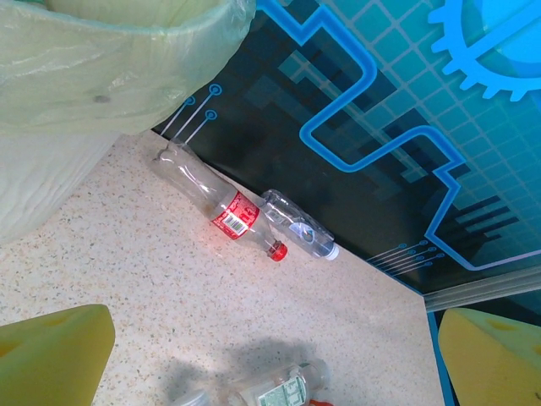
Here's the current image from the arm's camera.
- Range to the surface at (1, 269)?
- ~30.9 centimetres
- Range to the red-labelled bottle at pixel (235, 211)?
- ~46.7 centimetres
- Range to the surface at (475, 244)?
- ~69.4 centimetres
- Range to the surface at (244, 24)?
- ~22.5 centimetres
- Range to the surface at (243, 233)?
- ~48.2 centimetres
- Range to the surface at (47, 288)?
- ~32.7 centimetres
